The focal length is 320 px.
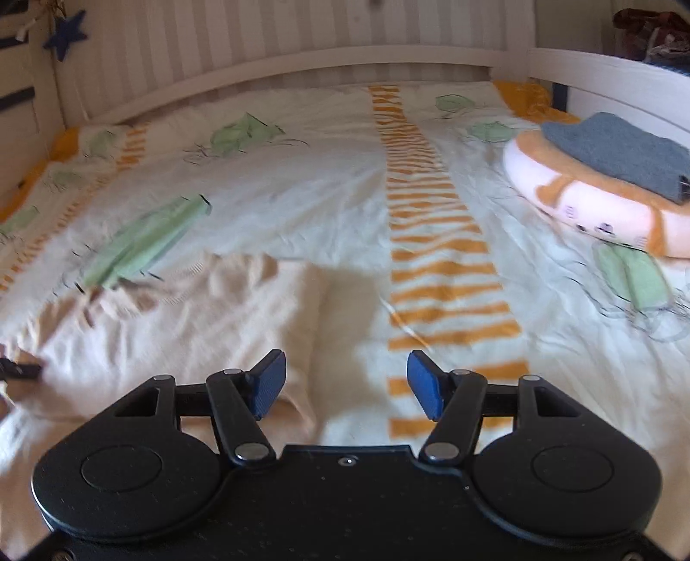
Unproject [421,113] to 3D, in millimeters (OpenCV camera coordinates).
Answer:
(219, -505, 854)

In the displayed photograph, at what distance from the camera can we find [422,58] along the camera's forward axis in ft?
2.965

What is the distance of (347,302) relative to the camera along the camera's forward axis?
0.887ft

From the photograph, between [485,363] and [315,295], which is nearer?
[485,363]

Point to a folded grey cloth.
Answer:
(621, 151)

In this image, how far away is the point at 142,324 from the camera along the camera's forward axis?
25.0 centimetres

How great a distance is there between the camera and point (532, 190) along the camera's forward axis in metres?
0.353

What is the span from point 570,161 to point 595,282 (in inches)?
7.55

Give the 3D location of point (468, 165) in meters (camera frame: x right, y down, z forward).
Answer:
(0.208, -0.203, 0.508)

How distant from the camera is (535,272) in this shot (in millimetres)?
264

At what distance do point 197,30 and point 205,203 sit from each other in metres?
0.922

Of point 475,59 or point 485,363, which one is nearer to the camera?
point 485,363

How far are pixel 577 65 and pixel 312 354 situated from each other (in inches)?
38.60

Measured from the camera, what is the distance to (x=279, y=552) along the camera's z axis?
3.4cm

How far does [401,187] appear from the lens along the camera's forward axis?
45.6 centimetres

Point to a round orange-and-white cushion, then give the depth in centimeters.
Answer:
(582, 207), 29.3 centimeters

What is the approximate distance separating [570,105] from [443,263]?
84.0 centimetres

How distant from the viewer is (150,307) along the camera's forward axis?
27.5 cm
